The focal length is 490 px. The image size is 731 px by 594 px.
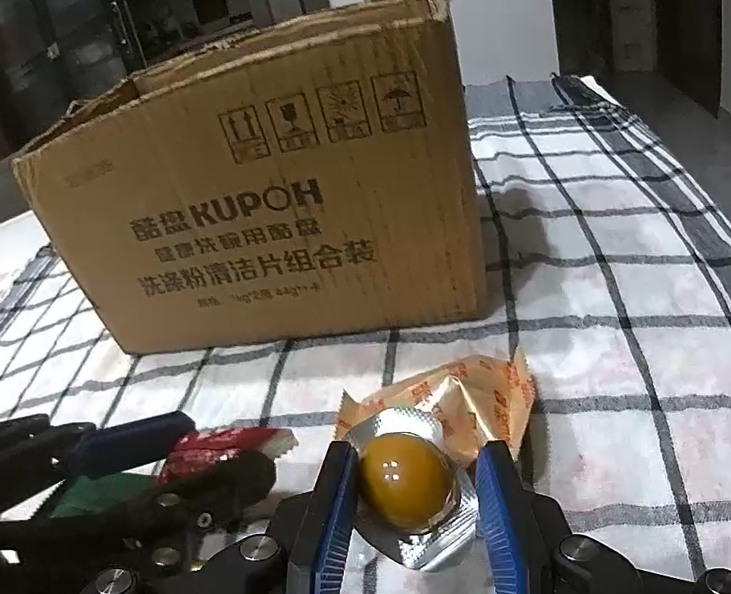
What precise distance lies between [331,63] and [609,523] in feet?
0.64

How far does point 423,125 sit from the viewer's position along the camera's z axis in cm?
18.1

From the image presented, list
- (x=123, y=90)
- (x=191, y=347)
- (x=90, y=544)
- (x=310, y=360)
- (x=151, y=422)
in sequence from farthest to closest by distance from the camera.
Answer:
(x=123, y=90)
(x=191, y=347)
(x=310, y=360)
(x=151, y=422)
(x=90, y=544)

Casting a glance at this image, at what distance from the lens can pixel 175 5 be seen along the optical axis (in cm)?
311.4

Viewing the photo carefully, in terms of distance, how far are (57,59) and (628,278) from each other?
1972 millimetres

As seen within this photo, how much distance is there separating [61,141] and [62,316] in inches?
9.50

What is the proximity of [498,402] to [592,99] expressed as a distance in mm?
439

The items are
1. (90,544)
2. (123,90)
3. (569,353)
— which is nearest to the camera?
(90,544)

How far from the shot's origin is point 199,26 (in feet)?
10.77

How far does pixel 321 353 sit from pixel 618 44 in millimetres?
3420

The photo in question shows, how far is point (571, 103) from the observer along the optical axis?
473 millimetres

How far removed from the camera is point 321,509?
9.2 centimetres

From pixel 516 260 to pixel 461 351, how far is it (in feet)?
0.25

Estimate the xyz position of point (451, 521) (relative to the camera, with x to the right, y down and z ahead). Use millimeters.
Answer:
(21, 58, 116)

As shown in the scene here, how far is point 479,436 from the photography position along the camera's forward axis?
0.16 meters

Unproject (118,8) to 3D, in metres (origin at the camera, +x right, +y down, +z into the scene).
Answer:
(-0.842, -0.955, 1.286)

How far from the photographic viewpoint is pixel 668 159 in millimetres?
324

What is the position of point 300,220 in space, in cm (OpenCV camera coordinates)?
(-2.9, -3.4, 21.5)

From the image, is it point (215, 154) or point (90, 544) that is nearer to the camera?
point (90, 544)

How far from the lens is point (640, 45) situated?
2630 millimetres

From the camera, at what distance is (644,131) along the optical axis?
373mm

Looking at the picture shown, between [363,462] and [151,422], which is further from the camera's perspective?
[151,422]

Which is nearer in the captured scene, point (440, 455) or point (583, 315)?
point (440, 455)
